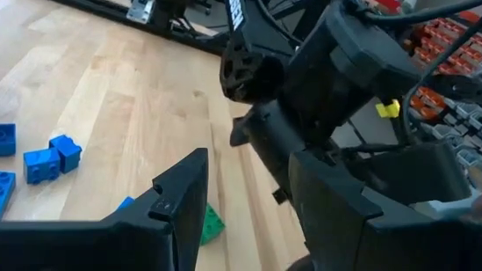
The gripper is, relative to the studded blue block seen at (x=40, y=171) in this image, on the right.
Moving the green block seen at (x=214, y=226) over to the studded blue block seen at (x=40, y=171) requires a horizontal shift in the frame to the left.
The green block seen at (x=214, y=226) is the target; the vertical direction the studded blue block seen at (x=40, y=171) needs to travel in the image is down.
